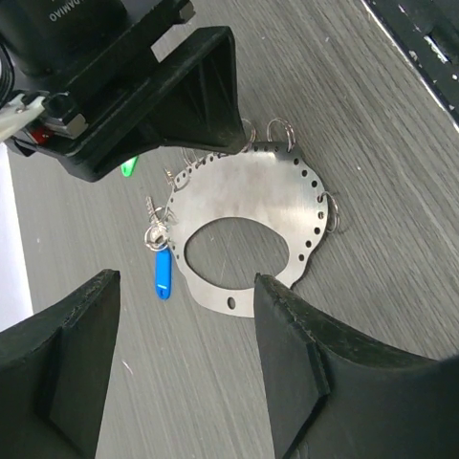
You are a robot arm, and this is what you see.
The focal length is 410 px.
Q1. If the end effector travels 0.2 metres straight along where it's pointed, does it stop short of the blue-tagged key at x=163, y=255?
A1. no

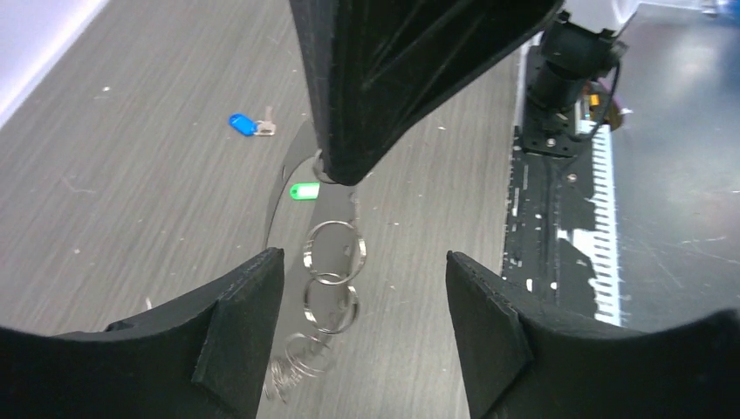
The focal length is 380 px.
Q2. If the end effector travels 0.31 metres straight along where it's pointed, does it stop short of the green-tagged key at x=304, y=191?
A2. no

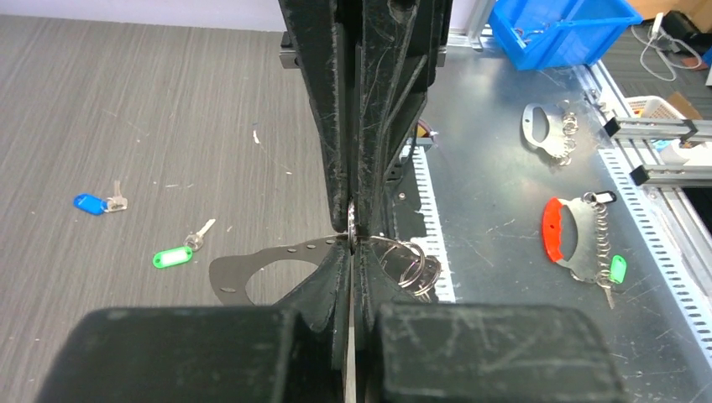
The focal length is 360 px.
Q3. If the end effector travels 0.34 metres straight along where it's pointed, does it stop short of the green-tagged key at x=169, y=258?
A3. no

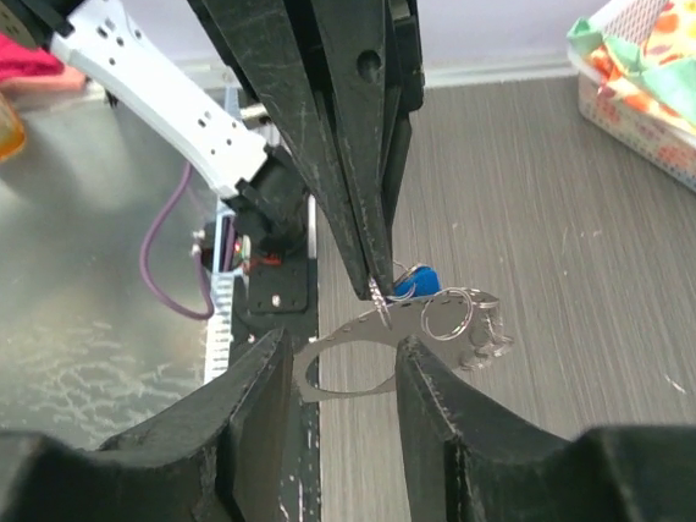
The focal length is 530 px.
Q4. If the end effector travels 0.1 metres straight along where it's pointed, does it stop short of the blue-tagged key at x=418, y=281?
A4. no

